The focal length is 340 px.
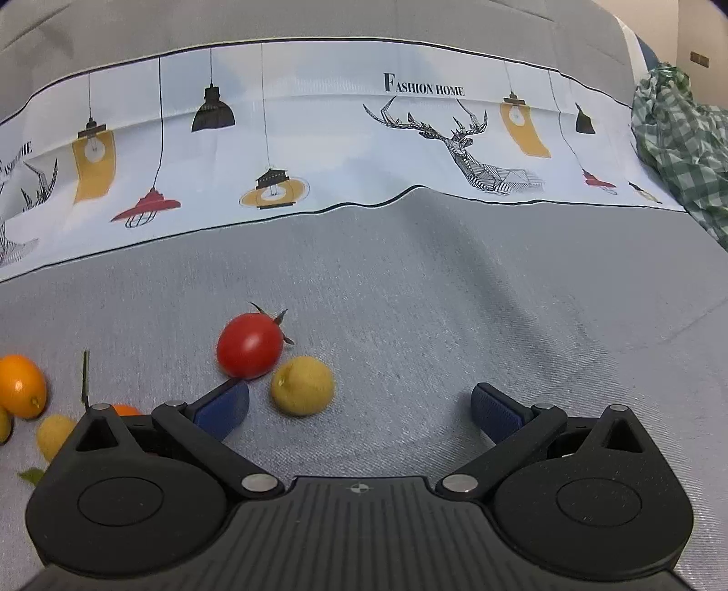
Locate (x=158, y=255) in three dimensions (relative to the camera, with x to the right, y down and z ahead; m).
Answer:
(-0.159, -0.038, 0.231)

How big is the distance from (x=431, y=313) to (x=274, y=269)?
10.4 cm

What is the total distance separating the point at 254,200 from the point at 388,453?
0.26m

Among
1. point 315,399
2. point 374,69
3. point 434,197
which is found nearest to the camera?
point 315,399

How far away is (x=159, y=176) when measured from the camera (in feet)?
1.07

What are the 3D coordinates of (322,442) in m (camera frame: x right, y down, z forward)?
(-0.016, 0.056, 0.129)

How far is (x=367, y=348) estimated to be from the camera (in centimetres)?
16.9

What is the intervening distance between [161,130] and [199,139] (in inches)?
2.38

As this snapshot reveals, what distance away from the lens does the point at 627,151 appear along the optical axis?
50.5 centimetres

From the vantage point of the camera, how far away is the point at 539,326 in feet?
0.57

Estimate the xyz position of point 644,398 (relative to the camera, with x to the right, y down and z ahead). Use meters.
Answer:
(0.153, 0.050, 0.132)

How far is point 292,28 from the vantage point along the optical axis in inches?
13.37

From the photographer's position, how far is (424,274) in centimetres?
21.2

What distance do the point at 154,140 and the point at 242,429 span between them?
399 mm

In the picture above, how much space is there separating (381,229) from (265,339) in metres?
0.14

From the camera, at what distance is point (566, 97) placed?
457 mm

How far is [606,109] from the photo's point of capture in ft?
1.59

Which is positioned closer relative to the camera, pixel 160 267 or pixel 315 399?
pixel 315 399

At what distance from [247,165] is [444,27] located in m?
0.38

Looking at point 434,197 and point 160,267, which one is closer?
point 160,267

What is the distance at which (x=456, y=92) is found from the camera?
43.2 cm

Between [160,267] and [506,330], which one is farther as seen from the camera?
[160,267]

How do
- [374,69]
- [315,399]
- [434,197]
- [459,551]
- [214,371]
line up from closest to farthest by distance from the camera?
[459,551]
[315,399]
[214,371]
[434,197]
[374,69]
